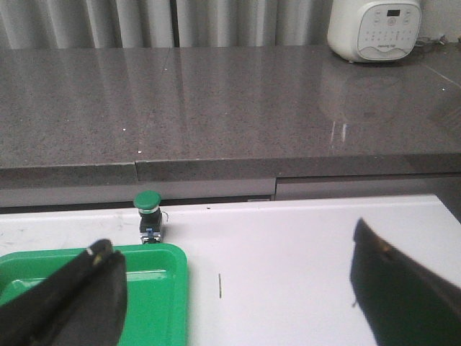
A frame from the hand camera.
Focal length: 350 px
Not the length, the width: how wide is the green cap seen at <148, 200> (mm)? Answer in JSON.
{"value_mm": 37}
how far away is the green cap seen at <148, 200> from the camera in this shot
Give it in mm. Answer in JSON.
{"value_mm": 507}
